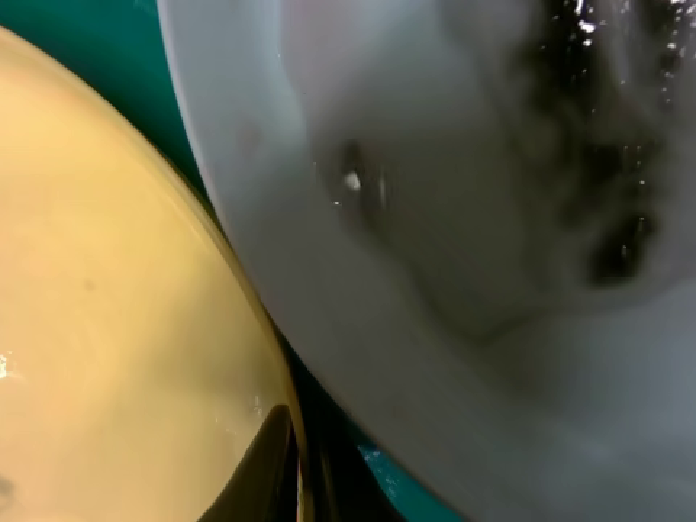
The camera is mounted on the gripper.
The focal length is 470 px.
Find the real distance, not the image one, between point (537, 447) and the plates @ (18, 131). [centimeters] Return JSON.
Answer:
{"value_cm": 12.1}
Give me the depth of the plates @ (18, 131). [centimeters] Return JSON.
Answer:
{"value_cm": 9.1}
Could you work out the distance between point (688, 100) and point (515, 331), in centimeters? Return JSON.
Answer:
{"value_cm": 4.5}
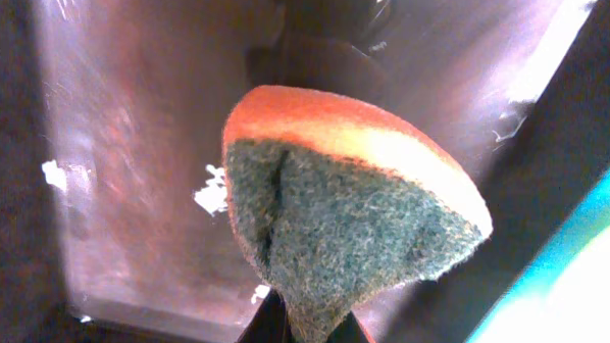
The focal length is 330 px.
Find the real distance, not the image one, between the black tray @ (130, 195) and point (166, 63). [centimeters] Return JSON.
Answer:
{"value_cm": 6.1}
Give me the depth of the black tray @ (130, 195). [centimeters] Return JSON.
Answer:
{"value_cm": 14.0}
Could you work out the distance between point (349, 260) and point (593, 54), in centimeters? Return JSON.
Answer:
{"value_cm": 9.5}
